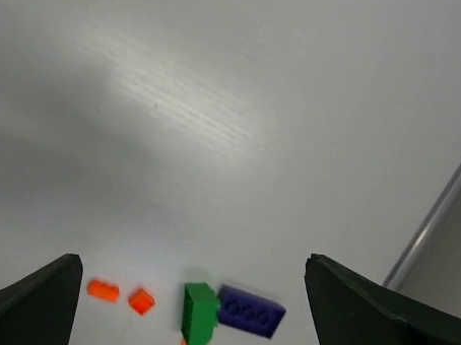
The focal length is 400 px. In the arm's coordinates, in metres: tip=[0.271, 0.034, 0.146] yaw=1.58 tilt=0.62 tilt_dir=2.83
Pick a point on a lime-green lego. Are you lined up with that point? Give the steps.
Lime-green lego: at (202, 305)
Spot straight below the gripper: (145, 175)
Offset right in the image: about 0.039 m
Offset up in the image: about -0.101 m
Image right, in the arm's axes = (cos(yaw), sin(yaw)) = (cos(1.58), sin(1.58)) = (-0.009, 1.000)
Image up, in the arm's axes = (-sin(yaw), cos(yaw)) = (-1.000, -0.009)
Move = offset right * image right + offset up * image up = 0.039 * (-0.009, 1.000) + (-0.101) * (-1.000, -0.009) = (0.101, 0.040) m
New position = tip + move = (0.271, 0.034) + (0.101, 0.040) = (0.372, 0.074) m
Distance to move = sqrt(0.101^2 + 0.040^2) = 0.109 m
Lined up (within 0.02 m)? 0.109 >= 0.02, so no
